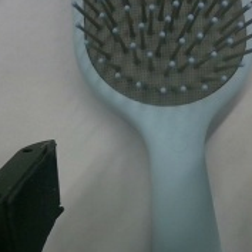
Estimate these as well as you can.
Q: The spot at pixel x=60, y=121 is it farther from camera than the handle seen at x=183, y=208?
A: yes
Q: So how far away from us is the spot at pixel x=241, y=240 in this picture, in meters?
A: It's roughly 0.122 m from the lens.
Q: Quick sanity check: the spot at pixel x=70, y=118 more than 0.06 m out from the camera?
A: yes
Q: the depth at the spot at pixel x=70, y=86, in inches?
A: The spot at pixel x=70, y=86 sits about 5.4 in away.
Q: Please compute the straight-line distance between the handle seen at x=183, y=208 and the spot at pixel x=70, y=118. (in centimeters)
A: 6.2 cm or so.
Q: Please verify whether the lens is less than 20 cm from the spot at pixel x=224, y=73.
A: yes
